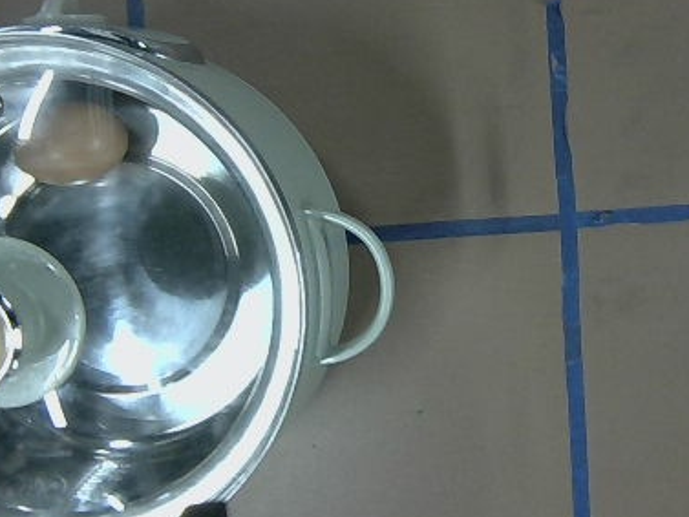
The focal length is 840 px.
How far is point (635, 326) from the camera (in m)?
0.497
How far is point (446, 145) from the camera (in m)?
0.492
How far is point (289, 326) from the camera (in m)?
0.368
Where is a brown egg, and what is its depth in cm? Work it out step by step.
Position in the image: (75, 145)
Opposite edges: (21, 143), (127, 143)
Size in pixels = 127 - 21 = 106 px
True size ≈ 5.2 cm
Distance = focal length * true size / size in pixels = 840 * 5.2 / 106 = 41.2 cm
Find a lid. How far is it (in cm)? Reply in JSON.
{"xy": [31, 422], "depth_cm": 44.1}
